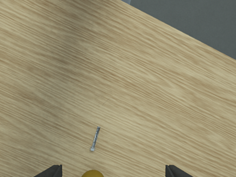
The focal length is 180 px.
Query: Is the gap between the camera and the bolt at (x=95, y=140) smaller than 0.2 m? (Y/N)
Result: N
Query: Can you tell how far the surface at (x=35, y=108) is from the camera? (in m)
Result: approximately 0.266 m
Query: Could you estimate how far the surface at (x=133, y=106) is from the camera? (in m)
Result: approximately 0.270 m
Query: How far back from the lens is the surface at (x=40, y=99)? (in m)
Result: approximately 0.265 m
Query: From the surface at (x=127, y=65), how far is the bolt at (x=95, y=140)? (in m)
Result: approximately 0.122 m
